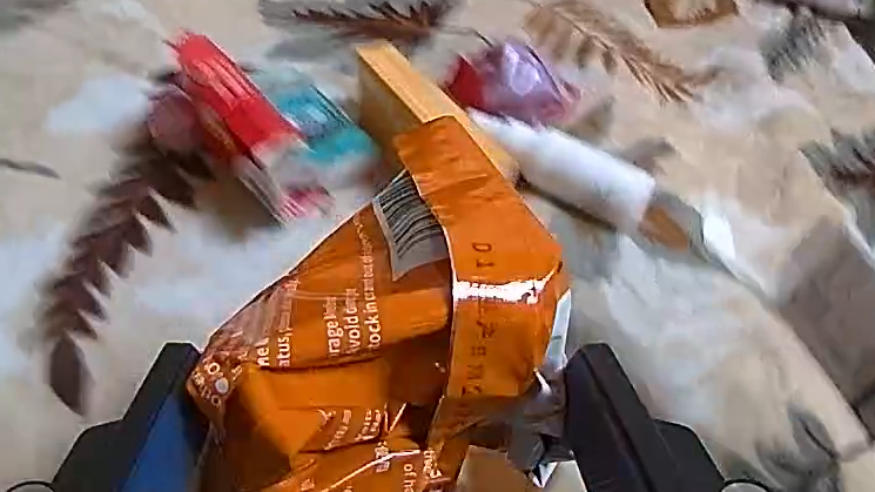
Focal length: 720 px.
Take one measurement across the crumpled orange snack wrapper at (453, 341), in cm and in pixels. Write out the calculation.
Physical size ≈ 4.5 cm
Opposite edges: (301, 261), (544, 389)
Size in pixels = √((544 - 301)² + (389 - 261)²) = 275 px
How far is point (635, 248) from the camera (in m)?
0.329
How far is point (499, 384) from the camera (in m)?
0.106
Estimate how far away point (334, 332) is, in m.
0.104
